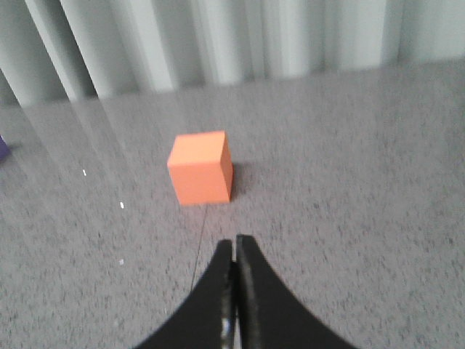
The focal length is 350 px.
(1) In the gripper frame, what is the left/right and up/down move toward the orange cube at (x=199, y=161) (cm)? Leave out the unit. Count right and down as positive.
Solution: [-3.6, 6.0]
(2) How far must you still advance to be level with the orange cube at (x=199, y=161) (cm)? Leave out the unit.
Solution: 26.6
